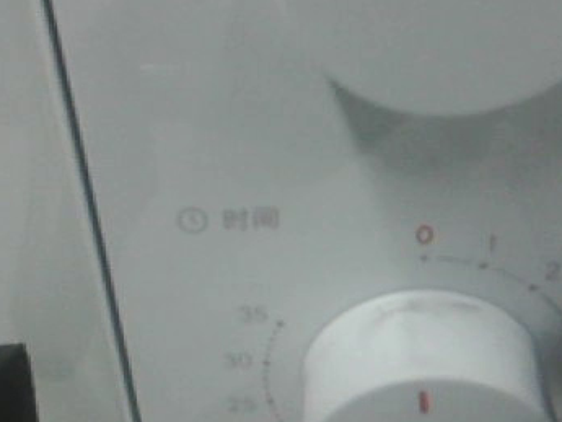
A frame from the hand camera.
Input: Which one's further back, the surface at (404, 75) or the surface at (64, 383)?
Output: the surface at (64, 383)
Input: How much depth separates the surface at (70, 59) from the surface at (100, 331)?
Output: approximately 2.5 cm
Input: Quick one: depth of the surface at (10, 51)?
Output: approximately 10.2 cm
Input: From this vantage point, how far off is the surface at (468, 360)?
Output: approximately 10.8 cm
Input: depth from camera for the surface at (533, 4)
Output: approximately 7.8 cm
